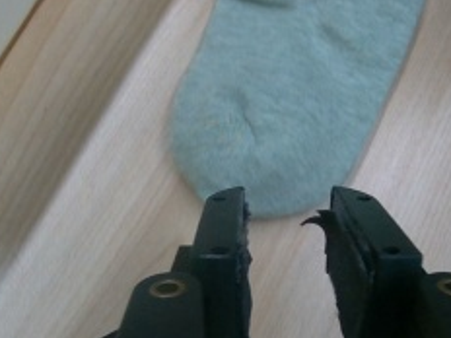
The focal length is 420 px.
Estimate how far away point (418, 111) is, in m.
0.180
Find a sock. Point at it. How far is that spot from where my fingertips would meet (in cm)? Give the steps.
Where the fingertips would meet: pixel (294, 257), depth ≈ 11.4 cm
Sock: pixel (294, 68), depth ≈ 16.3 cm
Ahead = object depth − fingertip depth = 16.3 − 11.4 = 4.9 cm
Right of the fingertips ≈ 0.4 cm
Down from the fingertips ≈ -6.9 cm
Total distance = √(ahead² + right² + down²) = √(4.9² + 0.4² + (-6.9)²) = 8.5 cm
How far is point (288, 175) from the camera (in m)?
0.152
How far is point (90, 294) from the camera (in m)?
0.154
